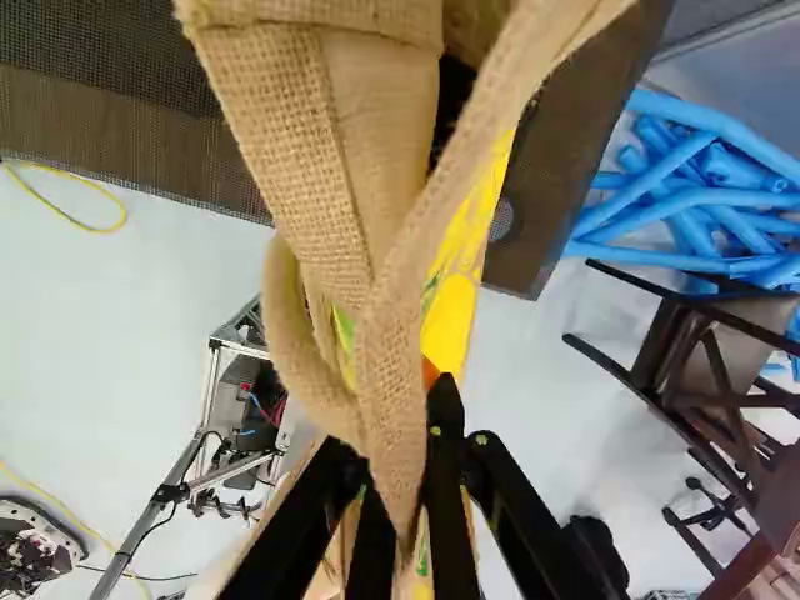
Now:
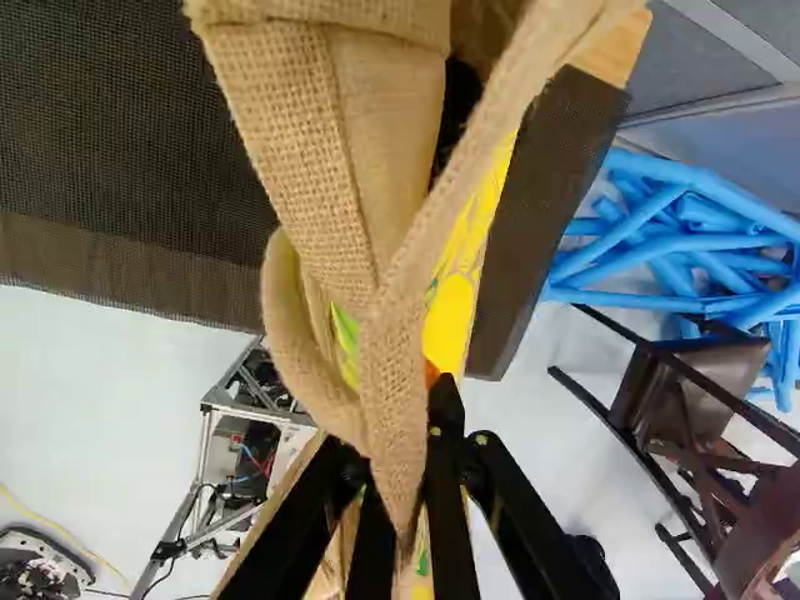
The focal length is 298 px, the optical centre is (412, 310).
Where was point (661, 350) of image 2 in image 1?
[690, 301]
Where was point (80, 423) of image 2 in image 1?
[76, 385]
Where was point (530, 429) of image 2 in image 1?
[542, 401]
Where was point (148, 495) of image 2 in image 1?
[146, 465]
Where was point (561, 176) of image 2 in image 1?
[615, 54]
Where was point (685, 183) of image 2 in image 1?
[714, 128]
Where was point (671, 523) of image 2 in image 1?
[681, 504]
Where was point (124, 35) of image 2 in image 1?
out of view
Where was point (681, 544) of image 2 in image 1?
[690, 528]
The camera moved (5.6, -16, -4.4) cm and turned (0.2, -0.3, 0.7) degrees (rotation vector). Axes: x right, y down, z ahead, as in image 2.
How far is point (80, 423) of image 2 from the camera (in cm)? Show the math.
In image 1: (76, 385)
Lens distortion: too large to triangulate
Estimated depth: about 125.8 cm
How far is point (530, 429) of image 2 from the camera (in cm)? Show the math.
In image 1: (542, 401)
Lens distortion: small
Corrected for the turn = (542, 401) rotated by (-0.2, 0.3, -0.7) degrees = (545, 401)
Parallax in y = 401 - 429 = -28 px
Pixels from centre = 401 - 310 = 91 px
Depth = (focal length * move down - pixels from centre * move ahead) / parallax = (298 * (-16) - 91 * (-4.4)) / (-28) = (-4768 - (-400.4)) / (-28) = -4367.6 / (-28) = 156.0 cm
